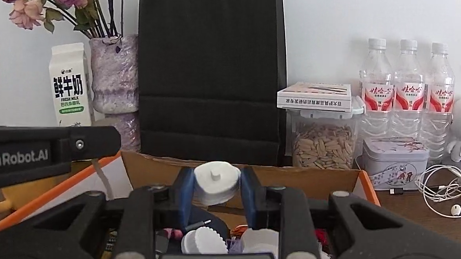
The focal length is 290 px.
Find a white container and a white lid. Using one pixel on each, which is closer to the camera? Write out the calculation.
White container: pixel (392, 161), depth ≈ 36.8 cm
White lid: pixel (215, 178), depth ≈ 13.8 cm
Depths: 13.8 < 36.8
Closer to the camera: white lid
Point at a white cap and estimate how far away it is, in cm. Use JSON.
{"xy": [376, 44], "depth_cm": 43.5}
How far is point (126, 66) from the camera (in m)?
0.517
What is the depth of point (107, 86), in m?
0.517
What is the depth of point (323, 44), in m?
0.497
